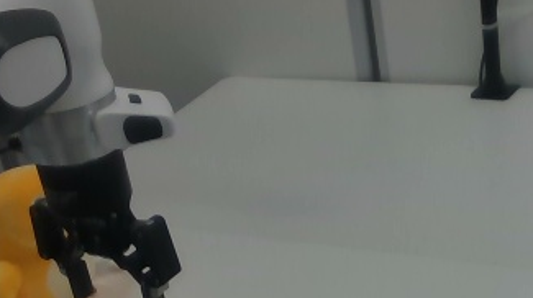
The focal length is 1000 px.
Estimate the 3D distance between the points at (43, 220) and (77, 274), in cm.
6.5
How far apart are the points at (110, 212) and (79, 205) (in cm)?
2.8
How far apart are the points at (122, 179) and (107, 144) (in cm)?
4.7
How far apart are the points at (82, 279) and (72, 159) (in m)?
0.17
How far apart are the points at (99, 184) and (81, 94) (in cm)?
8.3
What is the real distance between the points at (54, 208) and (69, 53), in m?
0.15
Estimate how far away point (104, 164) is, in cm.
85.8
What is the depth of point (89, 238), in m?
0.91
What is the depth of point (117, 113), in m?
0.83
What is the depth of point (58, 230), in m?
0.95
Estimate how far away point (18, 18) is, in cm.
73.5
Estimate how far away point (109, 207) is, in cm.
87.4
